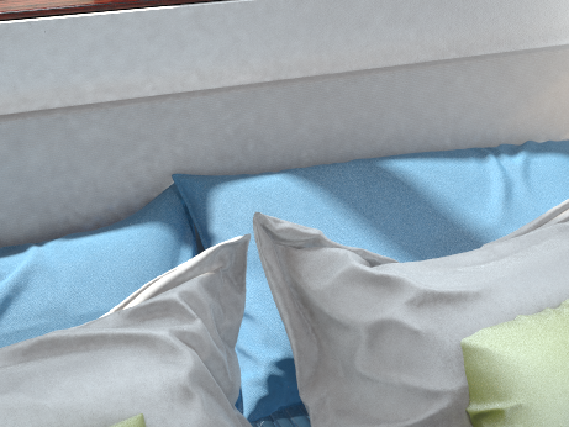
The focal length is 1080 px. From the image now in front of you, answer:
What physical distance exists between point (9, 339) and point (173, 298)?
0.26m

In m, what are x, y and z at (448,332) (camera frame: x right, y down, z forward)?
(0.24, 0.17, 1.59)

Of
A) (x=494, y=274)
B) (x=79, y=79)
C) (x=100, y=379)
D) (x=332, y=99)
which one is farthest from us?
(x=332, y=99)

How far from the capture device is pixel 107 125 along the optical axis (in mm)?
1928

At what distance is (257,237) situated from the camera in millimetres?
1651

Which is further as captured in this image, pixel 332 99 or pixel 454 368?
pixel 332 99

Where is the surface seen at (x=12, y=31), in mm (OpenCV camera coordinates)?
(-462, -312, 1854)

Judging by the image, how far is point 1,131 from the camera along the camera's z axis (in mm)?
1868

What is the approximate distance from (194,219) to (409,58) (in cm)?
55

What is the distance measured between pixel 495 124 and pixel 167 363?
98 centimetres

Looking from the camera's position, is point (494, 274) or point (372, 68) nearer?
point (494, 274)

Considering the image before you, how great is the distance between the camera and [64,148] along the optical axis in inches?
75.4

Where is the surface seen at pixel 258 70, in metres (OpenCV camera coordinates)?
(-0.05, -0.27, 2.03)

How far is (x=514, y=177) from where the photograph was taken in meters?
2.07

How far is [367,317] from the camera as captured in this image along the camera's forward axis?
1608 mm

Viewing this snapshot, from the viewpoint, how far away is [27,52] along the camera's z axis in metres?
1.87

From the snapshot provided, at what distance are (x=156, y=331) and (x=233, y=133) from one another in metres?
0.56

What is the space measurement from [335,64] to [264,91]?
0.17m

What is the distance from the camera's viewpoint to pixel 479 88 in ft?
7.13

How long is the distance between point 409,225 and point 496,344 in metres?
0.43

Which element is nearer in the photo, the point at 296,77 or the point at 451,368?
the point at 451,368

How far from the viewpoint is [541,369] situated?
5.00 feet

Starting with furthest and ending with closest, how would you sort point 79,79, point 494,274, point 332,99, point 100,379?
point 332,99
point 79,79
point 494,274
point 100,379
